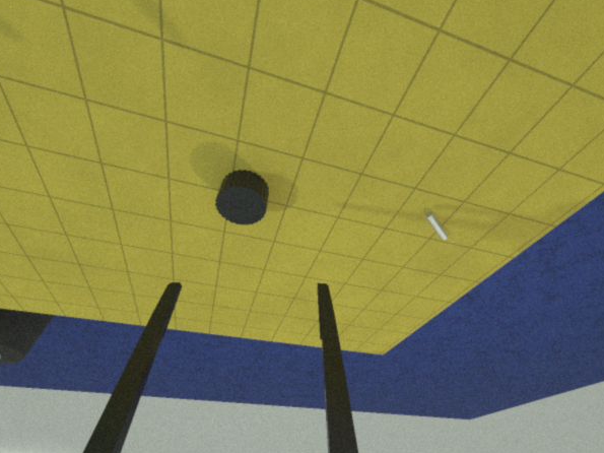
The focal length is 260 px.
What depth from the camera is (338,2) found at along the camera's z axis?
117 millimetres

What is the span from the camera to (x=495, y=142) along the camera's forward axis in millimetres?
166

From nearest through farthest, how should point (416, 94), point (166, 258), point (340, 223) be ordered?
1. point (416, 94)
2. point (340, 223)
3. point (166, 258)

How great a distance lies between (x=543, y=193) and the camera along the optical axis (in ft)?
0.64

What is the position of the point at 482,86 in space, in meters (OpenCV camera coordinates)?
(0.099, -0.076, 0.142)

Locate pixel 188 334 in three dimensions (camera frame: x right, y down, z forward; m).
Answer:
(-0.970, 0.922, 2.284)

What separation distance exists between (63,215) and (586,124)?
0.37 metres

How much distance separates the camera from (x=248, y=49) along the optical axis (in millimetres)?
130

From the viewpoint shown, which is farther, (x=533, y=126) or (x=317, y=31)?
(x=533, y=126)

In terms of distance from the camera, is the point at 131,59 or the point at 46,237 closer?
the point at 131,59

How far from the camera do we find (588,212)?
1.31 meters

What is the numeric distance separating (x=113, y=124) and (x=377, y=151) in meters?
0.16

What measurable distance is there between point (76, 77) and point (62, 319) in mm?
2741

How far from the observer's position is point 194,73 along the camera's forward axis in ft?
0.45

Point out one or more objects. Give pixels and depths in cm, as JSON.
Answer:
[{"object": "cap", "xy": [243, 197], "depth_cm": 17.1}]

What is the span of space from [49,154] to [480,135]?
0.28 meters

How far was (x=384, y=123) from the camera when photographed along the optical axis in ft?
0.51

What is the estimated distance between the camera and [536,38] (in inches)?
5.00
